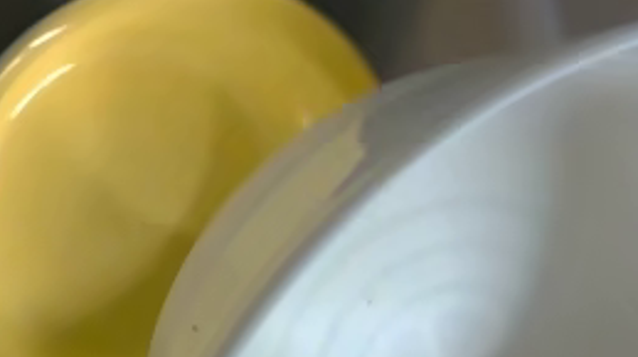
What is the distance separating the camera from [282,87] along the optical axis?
0.713 ft

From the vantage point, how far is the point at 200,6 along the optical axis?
7.82 inches

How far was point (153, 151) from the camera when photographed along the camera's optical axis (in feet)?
0.704

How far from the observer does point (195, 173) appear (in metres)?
0.222

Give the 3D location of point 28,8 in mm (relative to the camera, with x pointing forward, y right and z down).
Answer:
(218, -82, -49)

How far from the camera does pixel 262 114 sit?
0.222m

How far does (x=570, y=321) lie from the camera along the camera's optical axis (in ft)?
0.483

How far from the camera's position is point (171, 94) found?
21.4cm

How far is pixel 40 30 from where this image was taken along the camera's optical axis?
0.575ft

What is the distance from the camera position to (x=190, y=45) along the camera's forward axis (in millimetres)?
207
